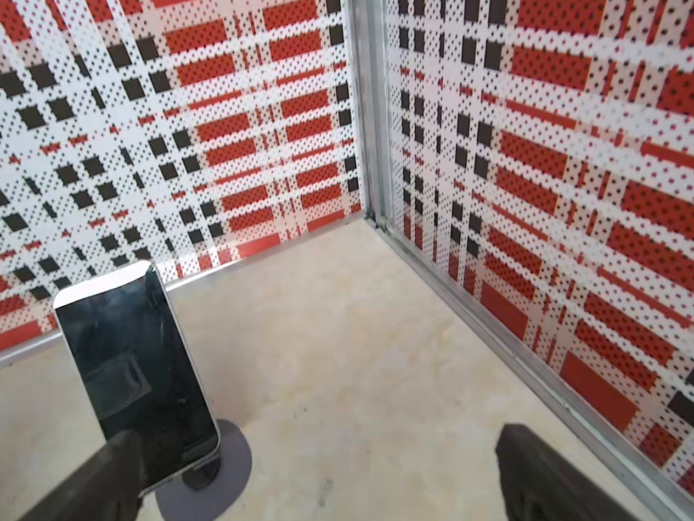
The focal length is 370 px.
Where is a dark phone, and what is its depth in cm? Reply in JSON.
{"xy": [118, 326], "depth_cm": 26.7}
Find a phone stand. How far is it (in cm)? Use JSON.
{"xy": [198, 495], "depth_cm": 31.3}
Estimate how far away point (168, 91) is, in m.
0.442
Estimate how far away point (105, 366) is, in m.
0.263
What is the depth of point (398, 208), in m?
0.595
